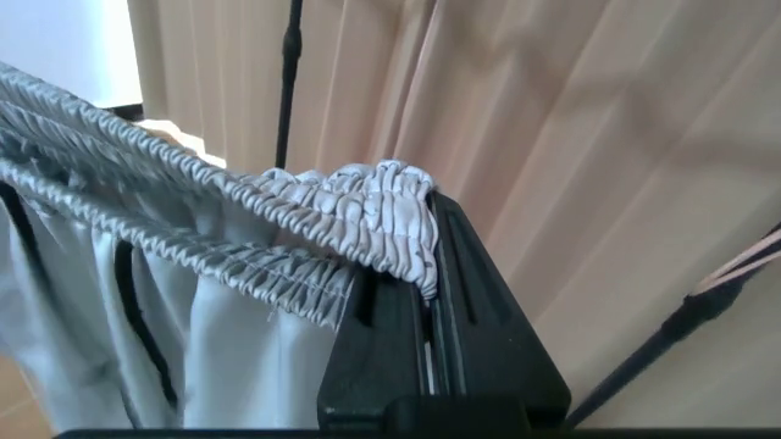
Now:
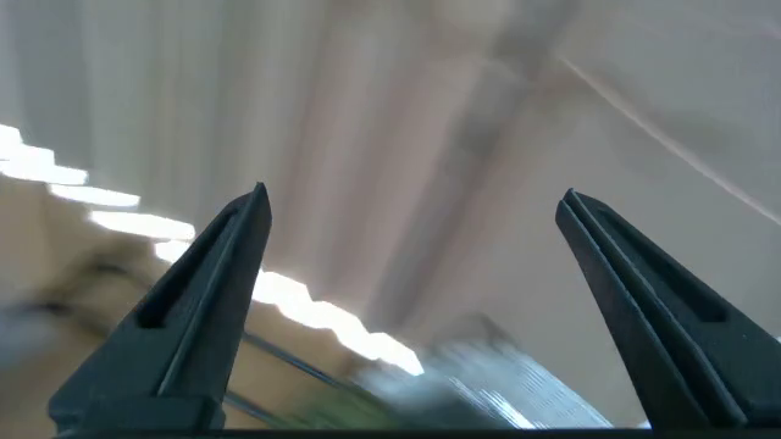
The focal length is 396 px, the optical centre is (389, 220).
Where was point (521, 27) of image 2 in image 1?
[758, 139]
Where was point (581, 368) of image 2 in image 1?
out of view
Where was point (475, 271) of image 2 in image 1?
[649, 390]
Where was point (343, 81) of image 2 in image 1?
[519, 172]
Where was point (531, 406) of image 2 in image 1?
out of view
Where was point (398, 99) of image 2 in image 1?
[578, 196]
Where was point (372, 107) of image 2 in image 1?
[548, 203]
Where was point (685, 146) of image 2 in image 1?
out of view
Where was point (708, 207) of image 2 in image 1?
out of view
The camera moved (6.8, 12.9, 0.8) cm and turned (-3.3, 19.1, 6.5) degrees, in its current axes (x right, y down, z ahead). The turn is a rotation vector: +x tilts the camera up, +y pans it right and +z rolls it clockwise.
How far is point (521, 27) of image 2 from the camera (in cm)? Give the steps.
Same point in image 1: (758, 139)
Lens distortion: small
Corrected for the turn = (758, 139) rotated by (3.3, -19.1, -6.5) degrees = (558, 106)
Parallax in y = 106 - 27 = 79 px
Pixels from centre = 106 - 220 = -114 px
Depth = (focal length * move down - pixels from centre * move ahead) / parallax = (396 * 12.9 - (-114) * 0.8) / 79 = (5108.4 - (-91.2)) / 79 = 5199.6 / 79 = 65.8 cm
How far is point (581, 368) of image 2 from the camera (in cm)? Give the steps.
Same point in image 1: out of view, so can't triangulate
Depth ~ 97.8 cm
